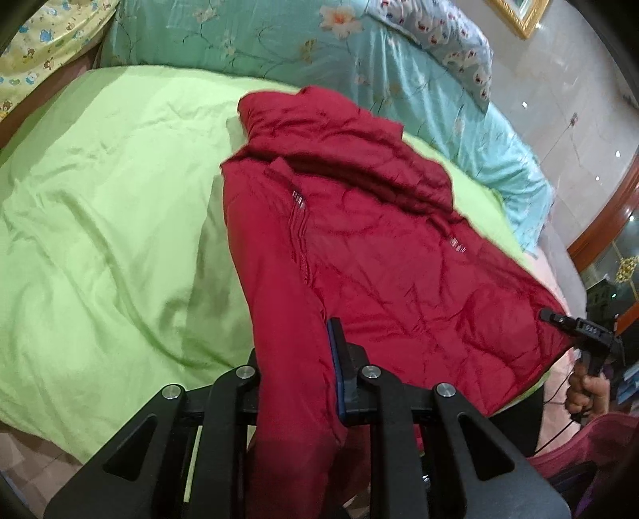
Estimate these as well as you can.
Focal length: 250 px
The surface at (122, 208) is how far from the surface at (461, 210)? Reply in plain English.

A string stretched from the surface at (461, 210) to the surface at (122, 208) would measure 72.3 cm.

Say the depth of the surface at (122, 208). Reply in plain English.

Relative to the camera, the surface at (122, 208) sits at a depth of 22.3 cm.

The surface at (321, 349) or the surface at (255, 281), which one's closer? Reply in plain English.

Depth-wise, of the surface at (255, 281) and the surface at (321, 349), the nearer is the surface at (321, 349).

I want to know how far the surface at (461, 210) is from the camera. Reply in plain English.

The camera sees the surface at (461, 210) at a depth of 56.7 cm.

How far is the surface at (446, 161) away from the surface at (181, 86)? Reply in plain English.

The distance from the surface at (446, 161) to the surface at (181, 86) is 81.2 cm.

is the surface at (476, 87) further away than 20 cm from cam
(Y/N)

Y

How far back from the lens is the surface at (446, 161)? Reply in plain English.

The depth of the surface at (446, 161) is 70.4 cm.

